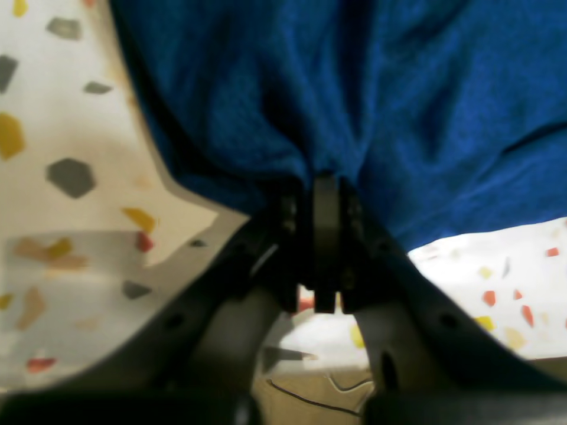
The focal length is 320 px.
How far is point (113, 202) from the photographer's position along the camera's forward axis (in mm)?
129

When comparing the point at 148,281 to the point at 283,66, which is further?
the point at 148,281

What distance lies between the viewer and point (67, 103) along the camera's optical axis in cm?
12.1

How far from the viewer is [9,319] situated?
123 millimetres

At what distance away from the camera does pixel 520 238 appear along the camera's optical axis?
16.2 cm

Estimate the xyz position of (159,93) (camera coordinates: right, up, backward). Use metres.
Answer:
(-0.042, 0.040, -0.114)

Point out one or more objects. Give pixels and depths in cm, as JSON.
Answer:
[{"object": "table", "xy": [20, 148], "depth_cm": 12.1}, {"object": "fabric", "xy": [462, 117], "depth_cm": 12.5}]

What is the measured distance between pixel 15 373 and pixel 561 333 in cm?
25.5

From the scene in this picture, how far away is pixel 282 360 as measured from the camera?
0.135 meters

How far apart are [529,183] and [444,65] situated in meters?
0.072

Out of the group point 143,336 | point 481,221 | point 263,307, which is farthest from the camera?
point 481,221

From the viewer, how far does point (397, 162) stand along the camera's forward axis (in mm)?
124

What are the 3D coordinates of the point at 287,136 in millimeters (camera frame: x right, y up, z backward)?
(2, 27, -114)

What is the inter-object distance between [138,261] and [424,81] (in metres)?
0.134

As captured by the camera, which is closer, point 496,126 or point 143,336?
point 143,336

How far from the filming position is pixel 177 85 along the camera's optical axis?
0.112 metres

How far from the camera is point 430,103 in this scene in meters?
0.126

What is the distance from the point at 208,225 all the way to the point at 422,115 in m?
0.099
